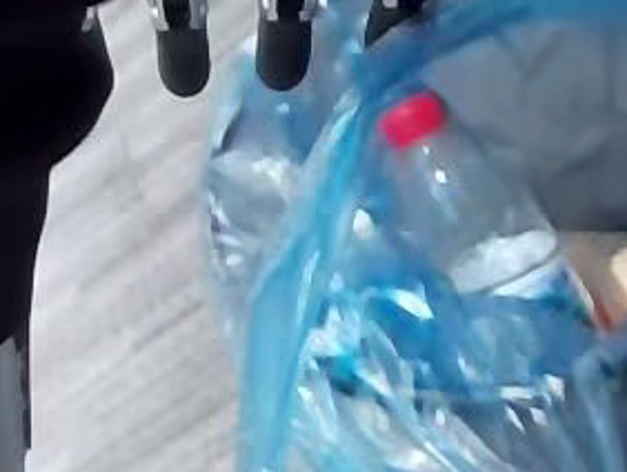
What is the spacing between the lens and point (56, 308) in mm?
648

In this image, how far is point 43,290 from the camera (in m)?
0.68

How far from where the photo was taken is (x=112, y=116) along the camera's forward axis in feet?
2.61

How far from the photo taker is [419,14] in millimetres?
242

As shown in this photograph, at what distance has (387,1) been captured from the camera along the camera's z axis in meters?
0.16

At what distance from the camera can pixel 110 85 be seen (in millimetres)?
64
